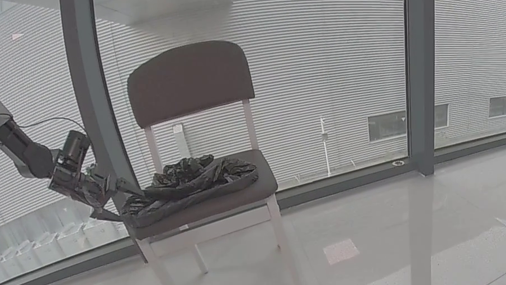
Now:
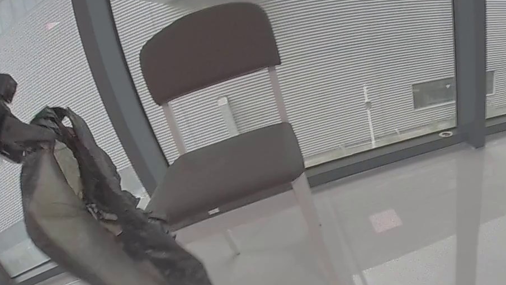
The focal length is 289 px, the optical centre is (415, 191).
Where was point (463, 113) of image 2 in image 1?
[413, 144]
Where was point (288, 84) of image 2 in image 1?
[255, 115]
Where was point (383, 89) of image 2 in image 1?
[339, 122]
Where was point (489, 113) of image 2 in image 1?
[438, 143]
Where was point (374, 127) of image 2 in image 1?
[329, 159]
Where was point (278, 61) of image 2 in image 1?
[252, 94]
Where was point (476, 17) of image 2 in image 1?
[425, 59]
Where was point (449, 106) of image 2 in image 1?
[403, 138]
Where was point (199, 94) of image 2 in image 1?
[177, 121]
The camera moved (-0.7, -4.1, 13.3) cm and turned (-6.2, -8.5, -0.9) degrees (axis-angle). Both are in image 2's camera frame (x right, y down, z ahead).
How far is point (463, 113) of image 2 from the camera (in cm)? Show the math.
Same point in image 1: (413, 144)
Lens distortion: small
With the camera's turn undone = (413, 144) rotated by (6.2, 8.5, 0.9) degrees = (458, 111)
Parallax in x = 458 - 463 = -5 px, too small to triangulate
Estimated depth ~ 148.8 cm
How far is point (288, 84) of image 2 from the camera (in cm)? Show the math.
Same point in image 1: (255, 115)
Lens distortion: too large to triangulate
Estimated depth ~ 112.1 cm
